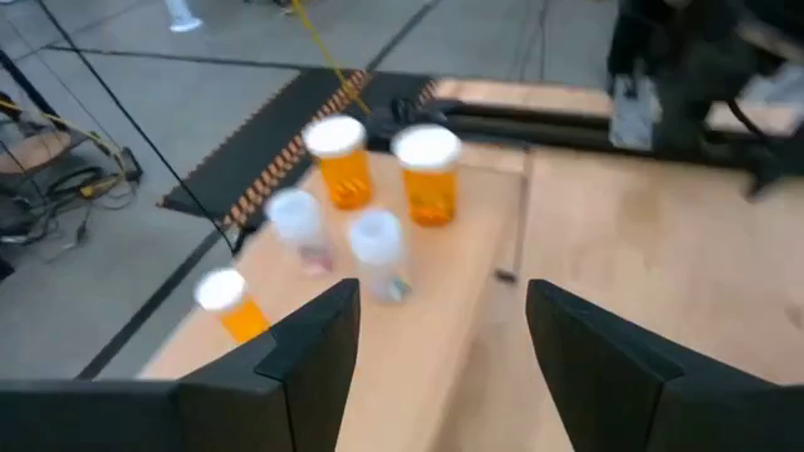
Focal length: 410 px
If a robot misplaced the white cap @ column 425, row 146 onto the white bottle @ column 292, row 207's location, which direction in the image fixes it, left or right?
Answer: right
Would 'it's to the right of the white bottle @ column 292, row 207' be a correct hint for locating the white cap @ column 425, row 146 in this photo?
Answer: yes
